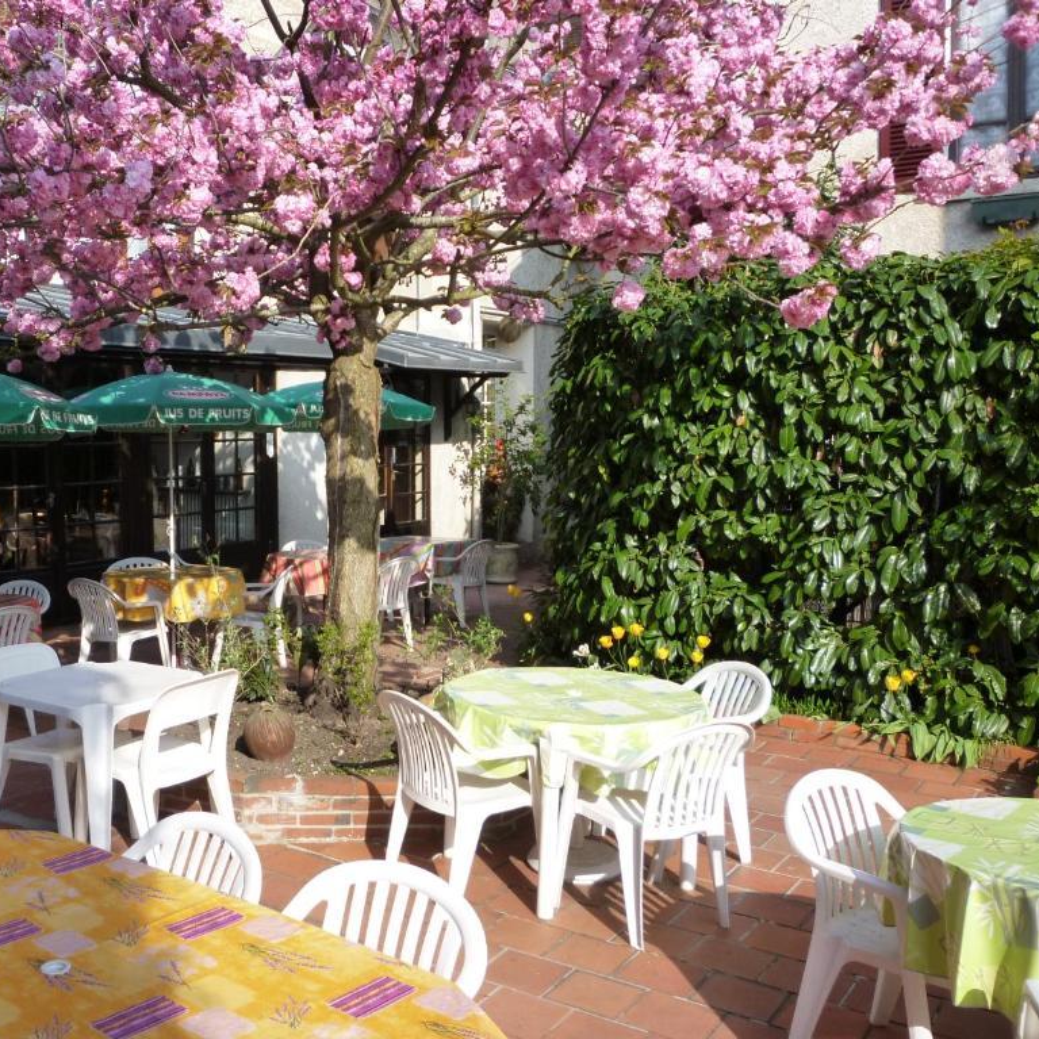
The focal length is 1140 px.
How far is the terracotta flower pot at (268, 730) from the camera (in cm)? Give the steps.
Opposite edges: (266, 705), (266, 762)
Physical size ≈ 26.0 cm
Apparent size = 762 − 705 = 57 px
Distance from the camera = focal length × physical size / apparent size = 1140 × 26.0 / 57 = 520.0 cm
